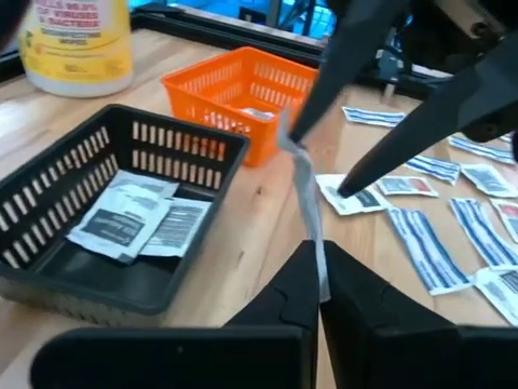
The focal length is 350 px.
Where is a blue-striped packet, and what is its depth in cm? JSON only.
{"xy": [444, 279], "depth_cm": 26.1}
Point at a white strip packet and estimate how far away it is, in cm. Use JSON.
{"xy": [514, 291], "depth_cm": 26.3}
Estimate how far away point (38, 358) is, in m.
0.036
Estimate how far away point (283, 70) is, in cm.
41.4
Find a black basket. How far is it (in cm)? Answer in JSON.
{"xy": [2, 239], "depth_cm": 18.5}
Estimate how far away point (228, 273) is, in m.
0.232
